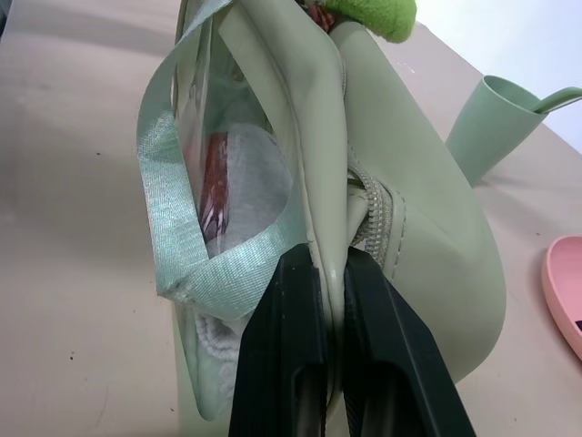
Prompt: Along the viewing direction, how far away is point 317,229? Answer in mm. Return JSON.
Response: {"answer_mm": 83}

Prompt: Quick one: depth of the zipper at 374,213? Answer in mm. Return JSON.
Response: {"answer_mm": 96}

Prompt: From where this photo was taken, how far away is point 429,186? Answer in mm. Return JSON.
Response: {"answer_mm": 109}

Prompt: I'm checking: point 180,416 further than 90 millimetres from the camera? Return JSON.
Response: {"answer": true}

